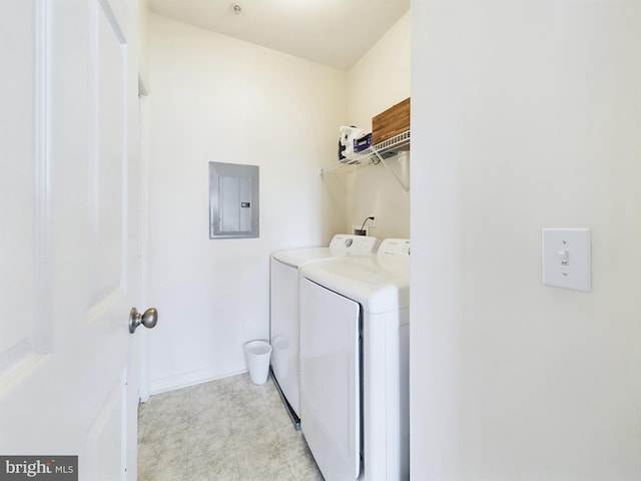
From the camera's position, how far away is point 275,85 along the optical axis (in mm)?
2301

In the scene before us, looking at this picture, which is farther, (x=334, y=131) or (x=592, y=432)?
(x=334, y=131)

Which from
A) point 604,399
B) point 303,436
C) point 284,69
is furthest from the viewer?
point 284,69

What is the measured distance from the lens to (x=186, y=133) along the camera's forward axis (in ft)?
6.51

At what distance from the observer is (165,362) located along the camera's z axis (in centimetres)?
196

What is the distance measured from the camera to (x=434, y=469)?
2.58 feet

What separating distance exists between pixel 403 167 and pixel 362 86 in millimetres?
1013

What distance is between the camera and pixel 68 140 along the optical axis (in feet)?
1.33

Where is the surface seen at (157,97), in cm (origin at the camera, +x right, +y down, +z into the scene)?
(-120, -105, 189)

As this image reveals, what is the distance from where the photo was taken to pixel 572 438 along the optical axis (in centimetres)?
49

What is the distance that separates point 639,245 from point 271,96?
97.0 inches

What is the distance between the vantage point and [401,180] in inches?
76.5

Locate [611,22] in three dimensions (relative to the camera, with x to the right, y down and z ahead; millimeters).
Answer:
(487, -365, 429)

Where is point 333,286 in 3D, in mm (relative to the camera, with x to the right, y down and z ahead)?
(53, 193, 1084)

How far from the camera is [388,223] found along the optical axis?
81.7 inches

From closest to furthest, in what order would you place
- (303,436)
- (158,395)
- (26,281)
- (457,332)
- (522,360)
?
(26,281) → (522,360) → (457,332) → (303,436) → (158,395)

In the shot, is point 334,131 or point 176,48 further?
point 334,131

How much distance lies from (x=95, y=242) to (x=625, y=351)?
0.98 meters

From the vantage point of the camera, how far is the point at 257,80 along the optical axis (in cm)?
223

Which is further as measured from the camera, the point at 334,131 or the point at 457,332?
the point at 334,131

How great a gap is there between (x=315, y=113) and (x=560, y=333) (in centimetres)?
249

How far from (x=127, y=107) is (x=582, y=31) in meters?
1.05

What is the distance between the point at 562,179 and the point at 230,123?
221 centimetres
